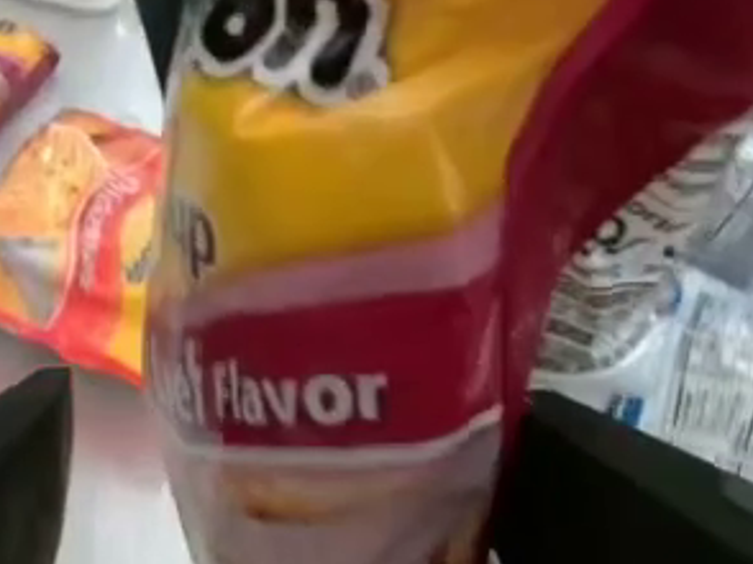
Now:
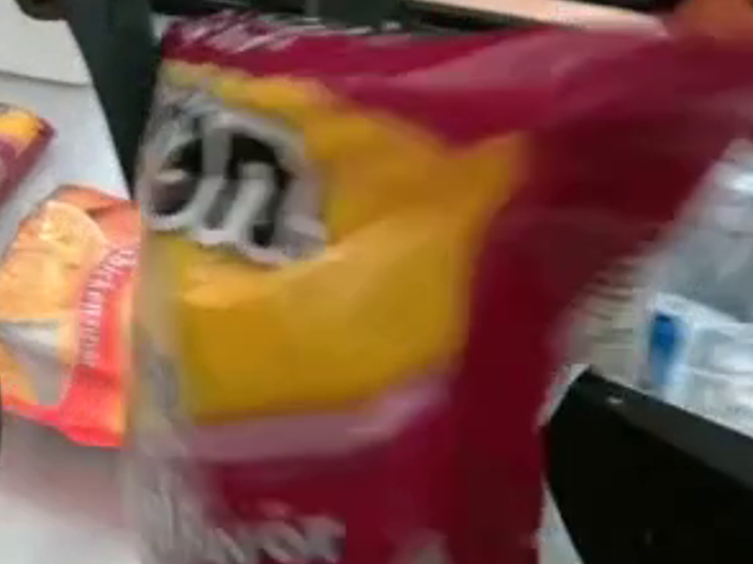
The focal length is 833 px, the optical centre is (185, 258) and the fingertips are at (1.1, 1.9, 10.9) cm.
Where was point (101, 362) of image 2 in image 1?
[97, 286]
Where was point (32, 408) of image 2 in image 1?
[23, 325]
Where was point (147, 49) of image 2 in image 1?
out of view
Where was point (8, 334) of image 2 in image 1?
[7, 251]
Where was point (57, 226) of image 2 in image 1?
[60, 149]
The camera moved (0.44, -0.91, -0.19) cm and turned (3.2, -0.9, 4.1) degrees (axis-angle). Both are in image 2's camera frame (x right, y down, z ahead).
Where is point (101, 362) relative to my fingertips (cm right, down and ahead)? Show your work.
In image 1: (97, 286)
Lens distortion: small
With the camera's turn undone = (97, 286) rotated by (-3.2, 0.9, -4.1) degrees = (114, 338)
Shift in y = 338 - 362 = -24 px
Pixels from centre = 338 - 258 = 80 px
Depth = (focal length * move down - pixels from centre * move ahead) / shift = (833 * (-0.91) - 80 * (-0.19)) / (-24) = (-758.03 - (-15.2)) / (-24) = -742.83 / (-24) = 31.0 cm
Right of the camera = (x - centre x) * depth / focal length = (101 - 185) * 31.0 / 833 = -3.1 cm
Down from the camera = (y - centre y) * depth / focal length = (362 - 258) * 31.0 / 833 = 3.9 cm
From the fingertips = (right, down, depth) - fingertips = (-3.1, 3.9, 31.0) - (1.1, 1.9, 10.9) = (-4.2, 2.0, 20.1) cm
Between the fingers? no
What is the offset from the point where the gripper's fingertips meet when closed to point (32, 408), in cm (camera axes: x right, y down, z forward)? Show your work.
In image 1: (23, 325)
Lens distortion: small
With the camera's turn undone = (23, 325) rotated by (-3.2, 0.9, -4.1) degrees = (42, 383)
Shift in y = 383 - 408 = -25 px
Pixels from centre = 383 - 258 = 125 px
Depth = (focal length * move down - pixels from centre * move ahead) / shift = (833 * (-0.91) - 125 * (-0.19)) / (-25) = (-758.03 - (-23.75)) / (-25) = -734.28 / (-25) = 29.4 cm
Right of the camera = (x - centre x) * depth / focal length = (32 - 185) * 29.4 / 833 = -5.4 cm
Down from the camera = (y - centre y) * depth / focal length = (408 - 258) * 29.4 / 833 = 5.3 cm
From the fingertips = (right, down, depth) - fingertips = (-5.4, 5.3, 29.4) - (1.1, 1.9, 10.9) = (-6.5, 3.4, 18.5) cm
Between the fingers? no
